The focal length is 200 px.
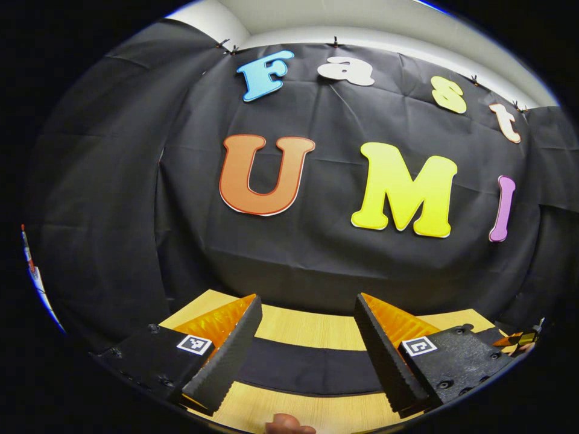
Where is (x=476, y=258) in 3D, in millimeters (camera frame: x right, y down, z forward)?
(640, 165, 413)

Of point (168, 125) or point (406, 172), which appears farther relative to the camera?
point (168, 125)

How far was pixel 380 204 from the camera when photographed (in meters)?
0.48

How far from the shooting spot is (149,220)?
21.25 inches

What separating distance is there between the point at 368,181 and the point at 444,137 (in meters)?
0.33

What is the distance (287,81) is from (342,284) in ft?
2.61

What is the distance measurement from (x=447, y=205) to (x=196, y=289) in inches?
35.58

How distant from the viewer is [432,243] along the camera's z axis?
1.465 feet

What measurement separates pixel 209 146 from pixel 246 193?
25.1cm

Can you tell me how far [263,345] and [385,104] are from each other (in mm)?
826

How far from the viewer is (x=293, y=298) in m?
0.53

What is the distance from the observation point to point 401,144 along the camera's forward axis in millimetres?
459

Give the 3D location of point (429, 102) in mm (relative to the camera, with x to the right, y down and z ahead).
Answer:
(456, -455, 411)

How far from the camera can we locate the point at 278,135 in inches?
21.70

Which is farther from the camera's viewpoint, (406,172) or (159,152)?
(159,152)

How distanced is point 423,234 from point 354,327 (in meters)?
0.36

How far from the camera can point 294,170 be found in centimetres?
54.3

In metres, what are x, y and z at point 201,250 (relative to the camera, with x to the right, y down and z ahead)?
(-0.293, 0.121, 0.578)

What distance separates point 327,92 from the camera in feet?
1.67

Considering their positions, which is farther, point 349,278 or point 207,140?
point 207,140

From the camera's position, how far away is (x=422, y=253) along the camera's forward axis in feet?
1.49
